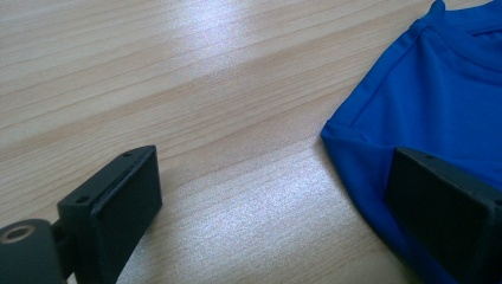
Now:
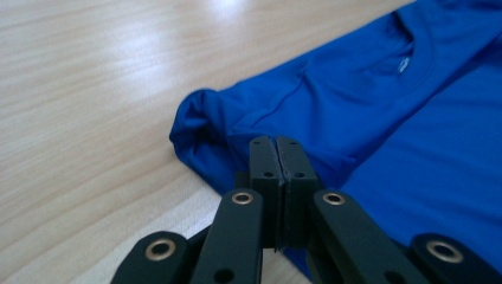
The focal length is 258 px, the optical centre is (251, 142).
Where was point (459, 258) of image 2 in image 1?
on the gripper
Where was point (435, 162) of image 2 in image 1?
out of view
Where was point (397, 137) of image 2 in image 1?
out of view
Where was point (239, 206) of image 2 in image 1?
on the gripper
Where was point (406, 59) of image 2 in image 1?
out of view
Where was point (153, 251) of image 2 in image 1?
on the gripper
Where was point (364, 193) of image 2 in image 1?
out of view
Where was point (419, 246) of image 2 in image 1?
on the gripper
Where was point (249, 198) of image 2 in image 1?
on the gripper
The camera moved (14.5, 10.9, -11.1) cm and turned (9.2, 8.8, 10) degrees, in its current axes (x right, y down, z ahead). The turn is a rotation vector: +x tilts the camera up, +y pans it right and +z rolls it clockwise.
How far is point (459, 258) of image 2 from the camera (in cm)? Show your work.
Match in image 1: it moves with the camera, so can't triangulate
Estimated depth ≈ 5.3 cm
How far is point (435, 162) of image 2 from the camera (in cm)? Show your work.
Match in image 1: out of view, so can't triangulate
Estimated depth ≈ 15.4 cm
